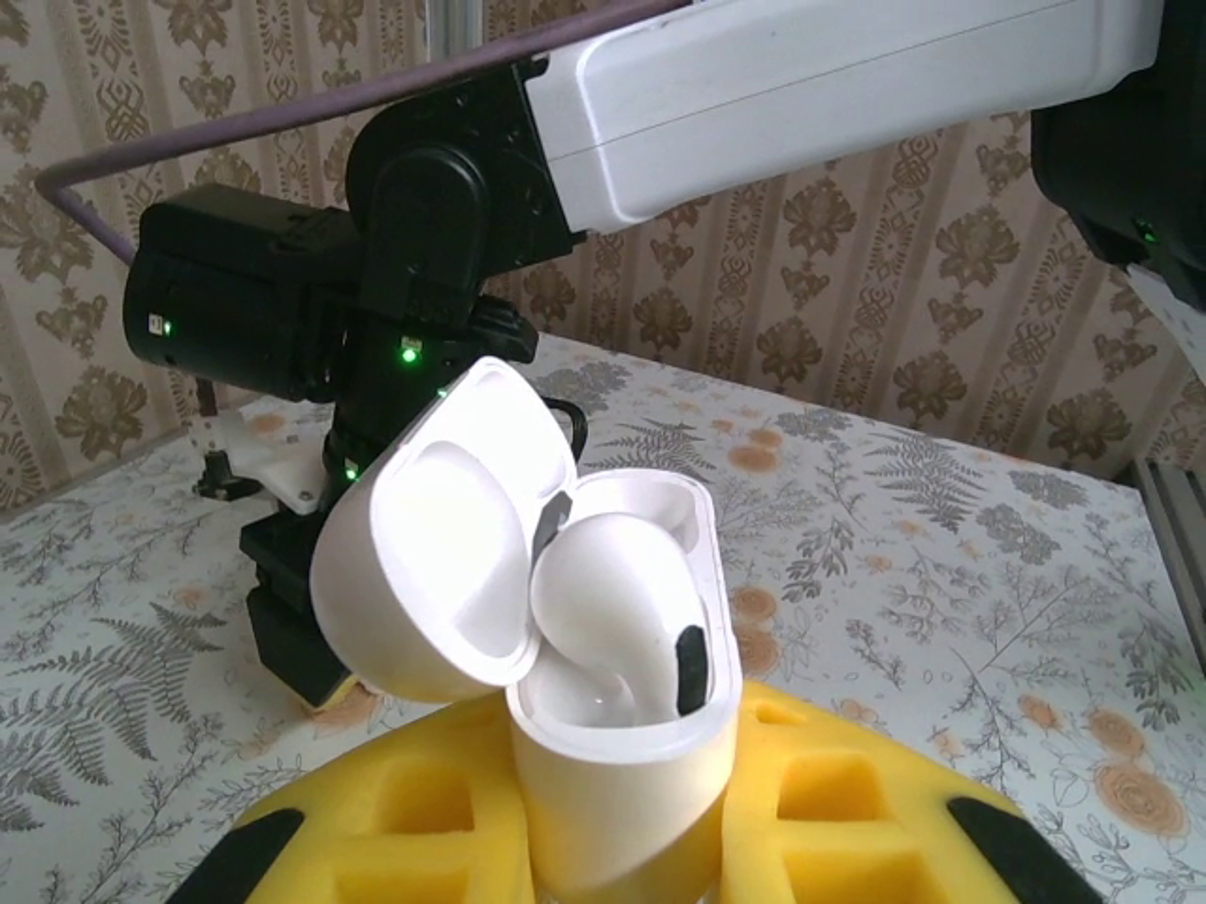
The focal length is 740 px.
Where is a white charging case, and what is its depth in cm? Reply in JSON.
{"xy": [421, 569], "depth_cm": 6.0}
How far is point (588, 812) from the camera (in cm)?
6.0
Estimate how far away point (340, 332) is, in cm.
27.6
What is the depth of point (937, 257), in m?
0.660
